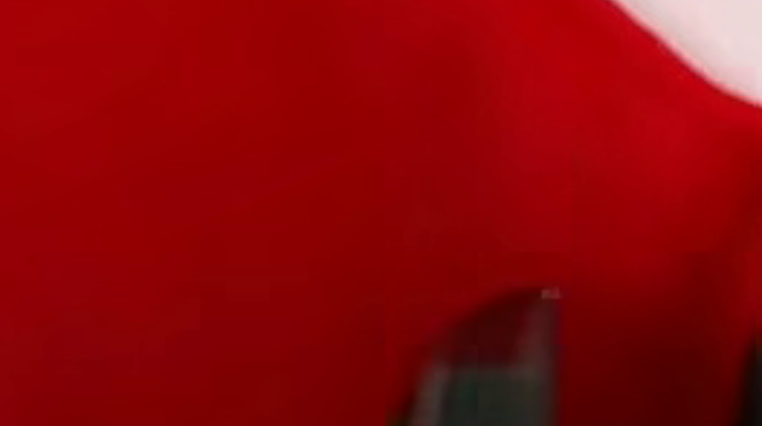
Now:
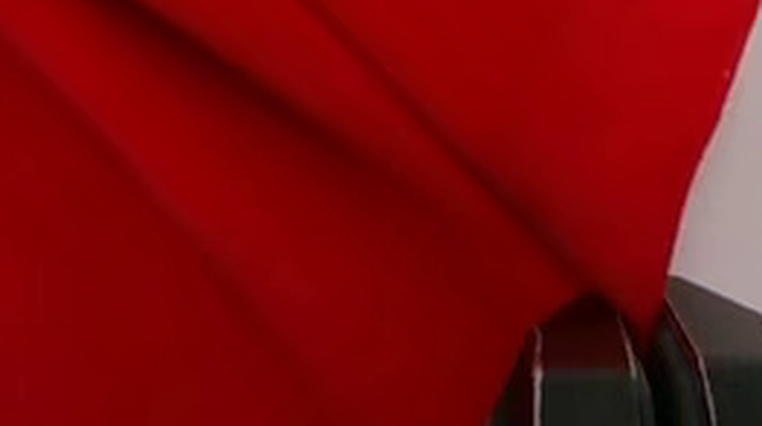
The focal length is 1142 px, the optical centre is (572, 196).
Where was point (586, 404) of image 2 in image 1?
on the gripper
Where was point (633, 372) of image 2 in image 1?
on the gripper
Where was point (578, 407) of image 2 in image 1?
on the gripper
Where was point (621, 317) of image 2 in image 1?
on the gripper
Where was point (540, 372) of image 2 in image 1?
on the gripper
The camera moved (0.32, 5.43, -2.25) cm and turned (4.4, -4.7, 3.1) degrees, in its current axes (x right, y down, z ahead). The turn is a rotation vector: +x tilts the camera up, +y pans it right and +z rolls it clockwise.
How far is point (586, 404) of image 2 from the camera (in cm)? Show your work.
In image 1: it moves with the camera, so can't triangulate
Depth by eye ~ 7.1 cm
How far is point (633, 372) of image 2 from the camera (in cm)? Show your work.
In image 1: it moves with the camera, so can't triangulate
Depth by eye ~ 7.4 cm
